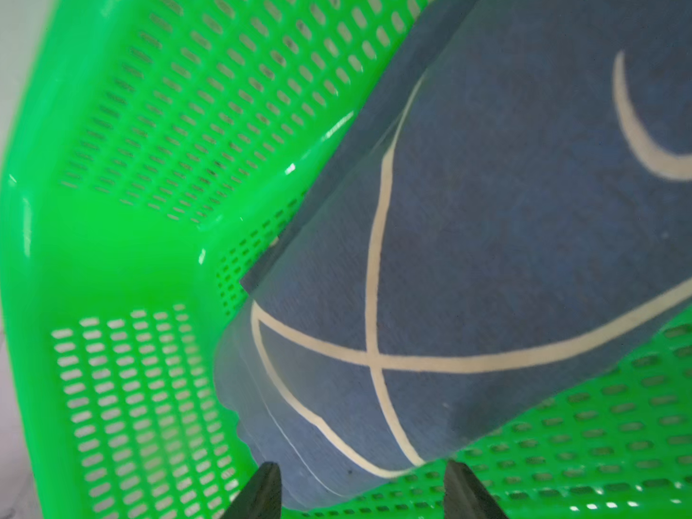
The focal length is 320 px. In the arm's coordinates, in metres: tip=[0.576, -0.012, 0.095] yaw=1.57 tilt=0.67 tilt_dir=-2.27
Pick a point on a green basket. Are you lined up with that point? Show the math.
Green basket: pixel (69, 190)
Going straight down, the gripper lands at: (408, 427)
Gap right in the picture ≈ -0.170 m
Gap up in the picture ≈ 0.093 m
Picture right, in the arm's axes = (cos(yaw), sin(yaw)) = (cos(1.57), sin(1.57)) = (0.001, 1.000)
Picture up, in the arm's axes = (-sin(yaw), cos(yaw)) = (-1.000, 0.001)
Move = gap right × picture right + gap up × picture up = -0.170 × (0.001, 1.000) + 0.093 × (-1.000, 0.001) = (-0.093, -0.170) m
New position = tip + move = (0.576, -0.012) + (-0.093, -0.170) = (0.483, -0.182) m
Length of the move = √((-0.093)² + (-0.170)²) = 0.194 m
Lined up (within 0.02 m)? 0.194 ≥ 0.02, so no
